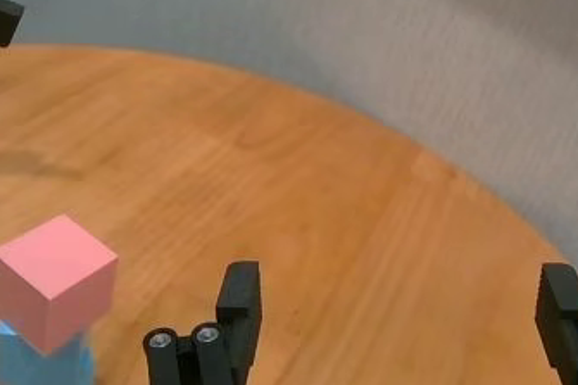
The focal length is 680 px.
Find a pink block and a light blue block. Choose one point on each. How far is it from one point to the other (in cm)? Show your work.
Pink block: pixel (54, 271), depth ≈ 23.3 cm
Light blue block: pixel (19, 365), depth ≈ 25.2 cm
Offset across the image ≈ 4.6 cm
Depth offset = 25.2 - 23.3 = 1.9 cm
Distance = sqrt(offset across the image^2 + depth offset^2) = sqrt(4.6^2 + 1.9^2) = 5.0 cm
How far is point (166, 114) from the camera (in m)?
0.487
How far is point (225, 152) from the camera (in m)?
0.468
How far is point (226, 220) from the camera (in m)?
0.411
